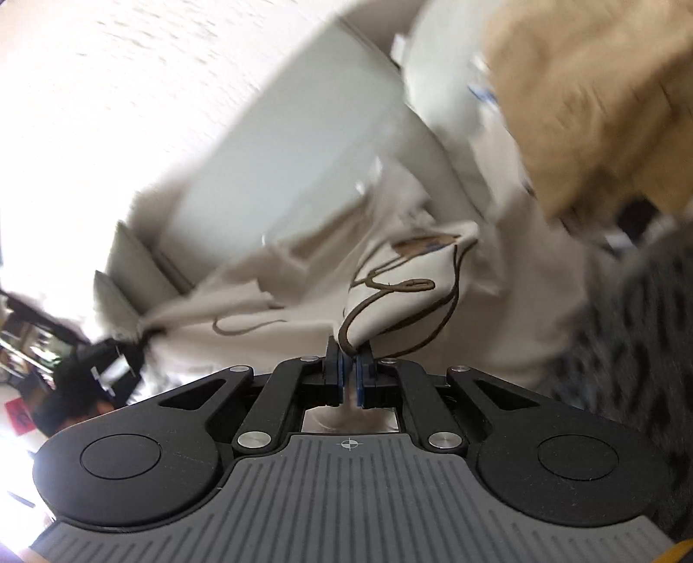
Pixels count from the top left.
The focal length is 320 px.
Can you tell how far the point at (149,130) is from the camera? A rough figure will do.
0.75 m
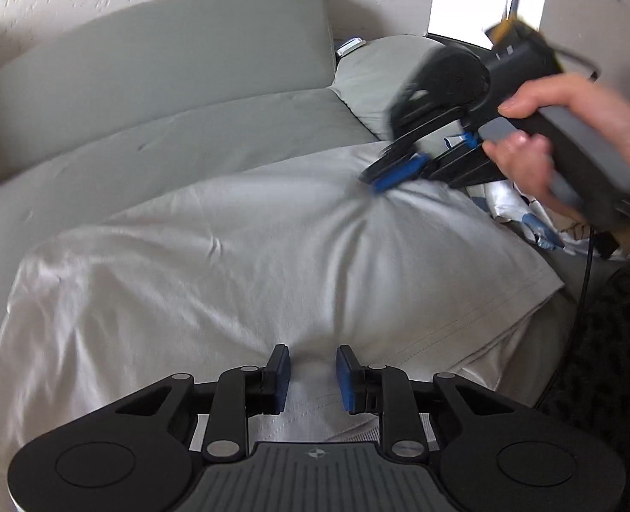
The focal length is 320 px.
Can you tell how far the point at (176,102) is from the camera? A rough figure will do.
0.51 m
